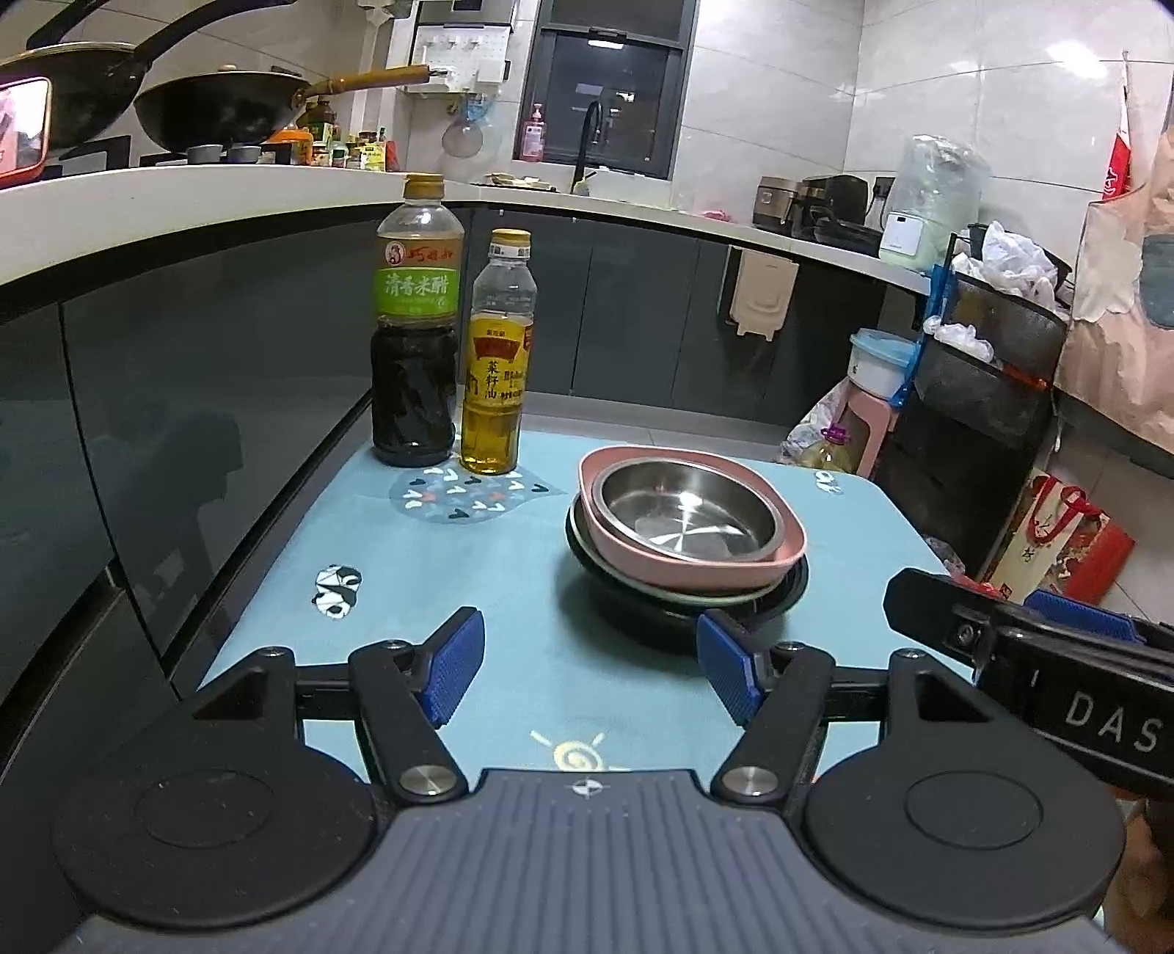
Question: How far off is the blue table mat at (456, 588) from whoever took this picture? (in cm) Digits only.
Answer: 36.0

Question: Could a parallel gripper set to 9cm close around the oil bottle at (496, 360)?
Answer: Yes.

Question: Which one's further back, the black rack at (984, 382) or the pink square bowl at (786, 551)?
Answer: black rack

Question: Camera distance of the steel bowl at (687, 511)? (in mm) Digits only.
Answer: 379

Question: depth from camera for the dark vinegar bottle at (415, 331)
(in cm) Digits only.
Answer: 42.8

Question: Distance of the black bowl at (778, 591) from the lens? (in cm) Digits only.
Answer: 32.9

